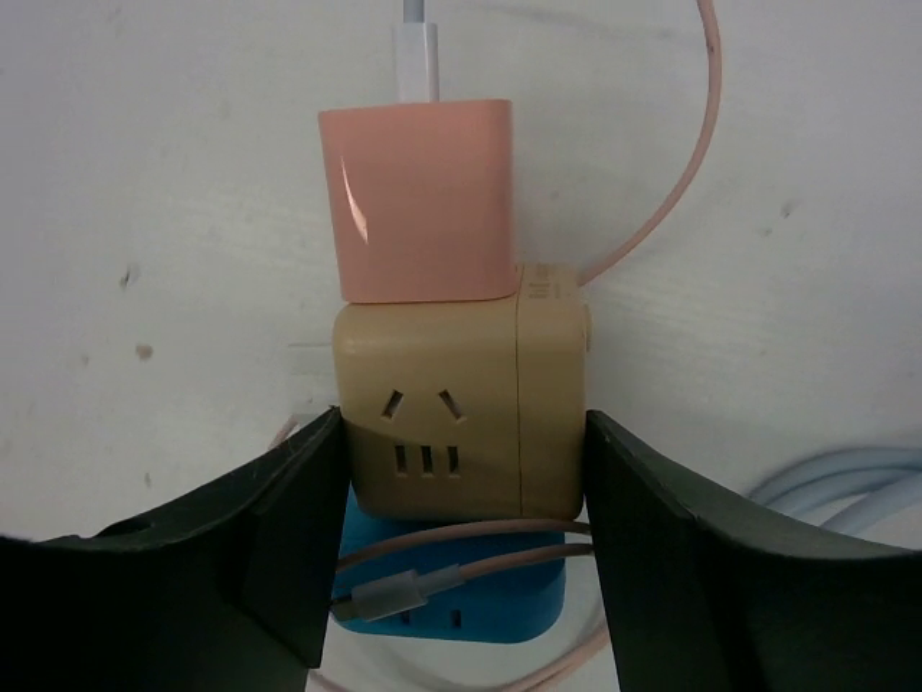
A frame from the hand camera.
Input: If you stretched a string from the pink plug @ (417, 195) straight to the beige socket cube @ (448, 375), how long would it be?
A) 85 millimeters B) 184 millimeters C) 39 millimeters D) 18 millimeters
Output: C) 39 millimeters
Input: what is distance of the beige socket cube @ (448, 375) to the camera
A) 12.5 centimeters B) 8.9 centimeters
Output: A) 12.5 centimeters
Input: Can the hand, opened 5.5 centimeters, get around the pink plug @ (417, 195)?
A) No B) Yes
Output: B) Yes
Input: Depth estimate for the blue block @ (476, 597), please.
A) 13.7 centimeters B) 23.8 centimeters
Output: A) 13.7 centimeters
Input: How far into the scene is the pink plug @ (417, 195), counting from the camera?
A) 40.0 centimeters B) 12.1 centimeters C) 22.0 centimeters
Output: B) 12.1 centimeters
